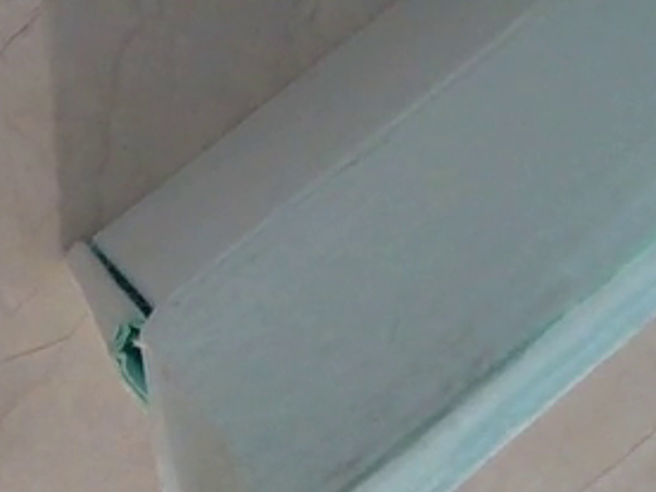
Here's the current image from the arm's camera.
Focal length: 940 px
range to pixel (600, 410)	24.6 cm
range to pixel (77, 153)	19.5 cm
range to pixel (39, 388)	19.7 cm
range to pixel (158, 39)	19.8 cm
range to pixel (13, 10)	18.7 cm
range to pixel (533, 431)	24.1 cm
